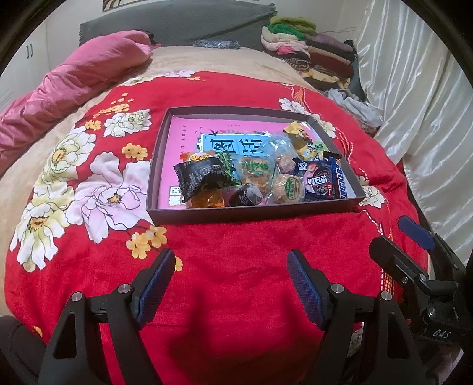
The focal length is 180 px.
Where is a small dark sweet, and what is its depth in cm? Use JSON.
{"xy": [246, 195], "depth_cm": 19.0}
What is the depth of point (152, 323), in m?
0.135
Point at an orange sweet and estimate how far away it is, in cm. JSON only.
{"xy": [206, 201], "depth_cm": 19.5}
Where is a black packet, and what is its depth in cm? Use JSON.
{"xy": [204, 176], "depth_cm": 17.5}
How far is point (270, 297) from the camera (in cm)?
16.9
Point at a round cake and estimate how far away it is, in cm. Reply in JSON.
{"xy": [288, 188], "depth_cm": 19.7}
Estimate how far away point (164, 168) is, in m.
0.241
